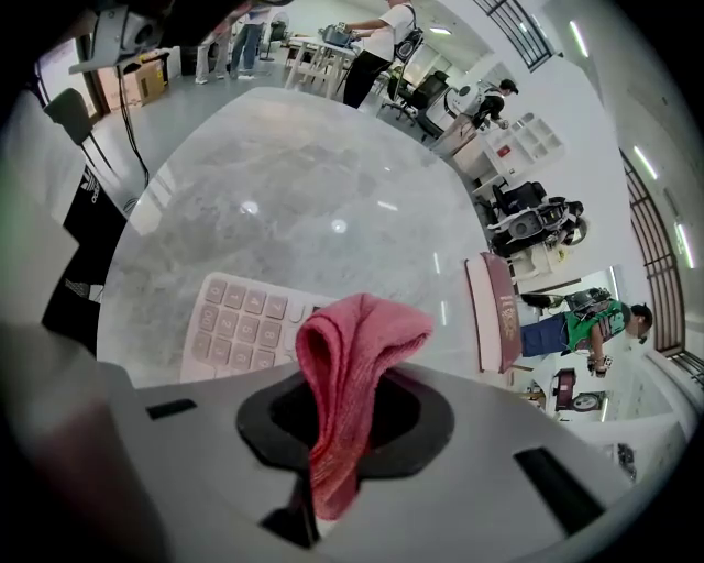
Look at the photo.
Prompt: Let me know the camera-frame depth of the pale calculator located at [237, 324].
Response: 10.9 cm

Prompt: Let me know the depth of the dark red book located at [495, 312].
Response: 23.0 cm

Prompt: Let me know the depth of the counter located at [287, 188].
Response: 17.7 cm

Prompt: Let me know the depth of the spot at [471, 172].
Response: 251.4 cm

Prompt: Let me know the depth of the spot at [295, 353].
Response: 11.6 cm

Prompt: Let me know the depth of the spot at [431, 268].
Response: 24.3 cm

